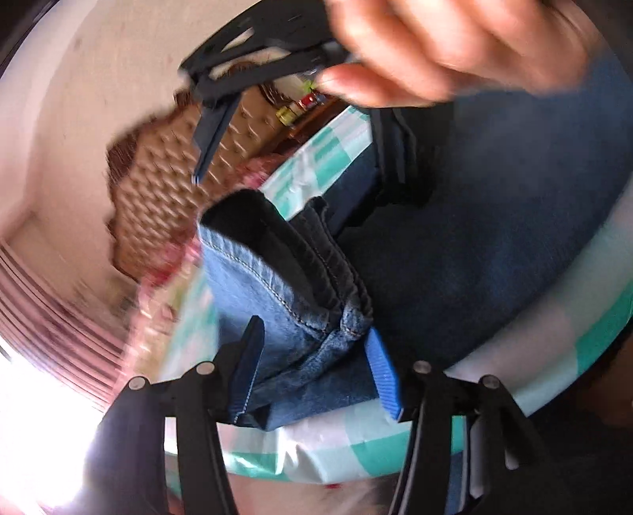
**Question:** Check which of the spot at pixel (349, 214) and the spot at pixel (221, 395) is farther from the camera.
A: the spot at pixel (349, 214)
B: the spot at pixel (221, 395)
**Answer:** A: the spot at pixel (349, 214)

**Question:** Which of the spot at pixel (192, 124) or the spot at pixel (149, 222) is the shorter distance from the camera?
A: the spot at pixel (149, 222)
B: the spot at pixel (192, 124)
**Answer:** B: the spot at pixel (192, 124)

**Question:** How far does the spot at pixel (325, 182) lie from the point of view of this shot?
A: 30.7 centimetres
B: 66.7 centimetres
C: 14.1 centimetres
**Answer:** A: 30.7 centimetres

**Question:** What distance is there between the spot at pixel (153, 329) and the spot at pixel (149, 222)?
A: 134.7 centimetres
B: 293.4 centimetres
**Answer:** A: 134.7 centimetres

**Question:** Looking at this photo, what's the depth of the spot at pixel (387, 447)?
A: 17.2 centimetres
B: 8.3 centimetres
C: 4.0 centimetres
D: 2.0 centimetres
**Answer:** B: 8.3 centimetres

